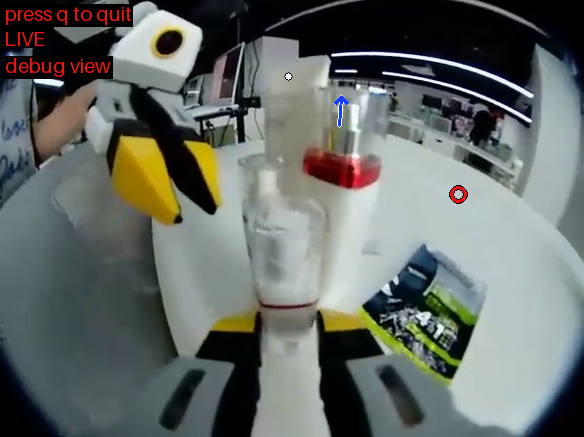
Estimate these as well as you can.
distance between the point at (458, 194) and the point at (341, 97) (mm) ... 492
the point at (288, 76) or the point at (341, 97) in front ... point at (341, 97)
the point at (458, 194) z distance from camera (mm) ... 380
